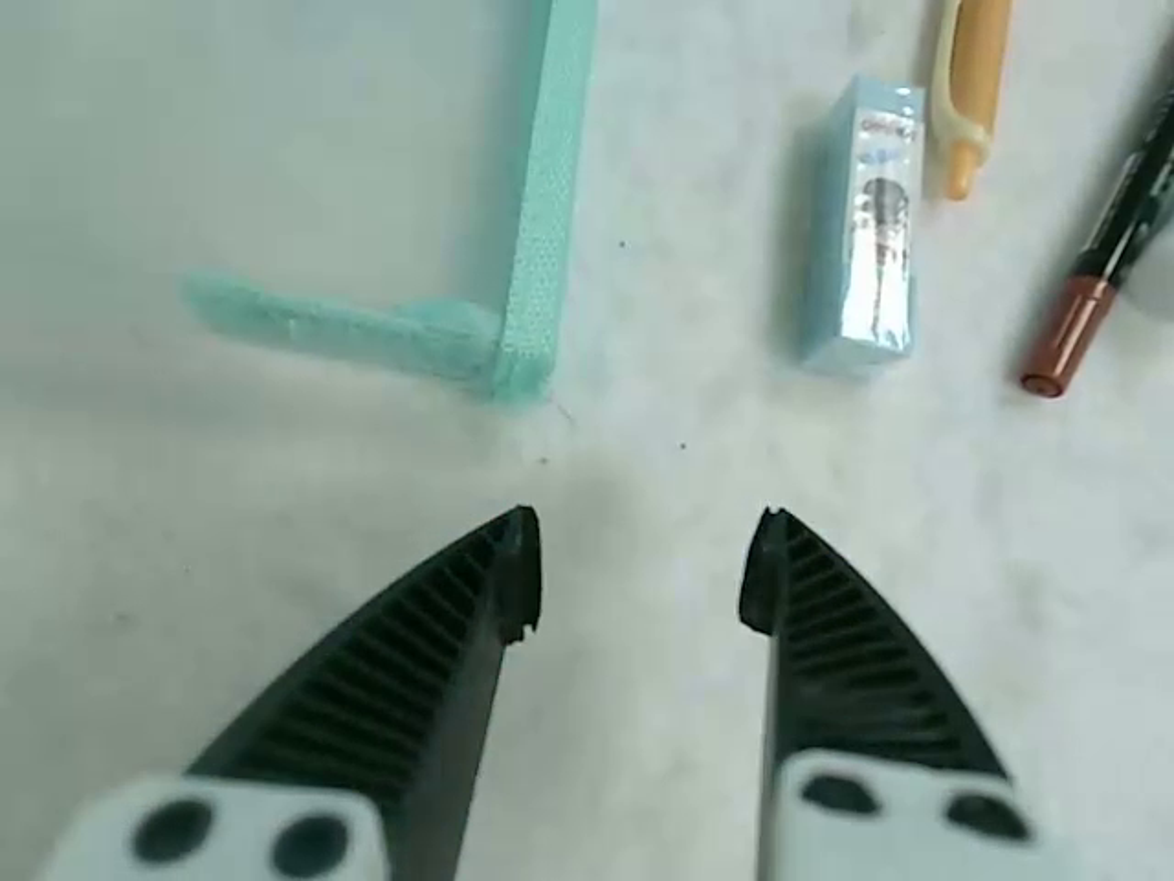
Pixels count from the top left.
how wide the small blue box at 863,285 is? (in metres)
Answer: Approximately 0.025 m.
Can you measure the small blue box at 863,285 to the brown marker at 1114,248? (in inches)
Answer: Approximately 3.0 in.
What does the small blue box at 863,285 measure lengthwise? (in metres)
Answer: Approximately 0.073 m.
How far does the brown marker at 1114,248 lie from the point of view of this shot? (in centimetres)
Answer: Around 21.4 cm.
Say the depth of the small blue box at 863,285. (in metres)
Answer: Depth: 0.192 m.
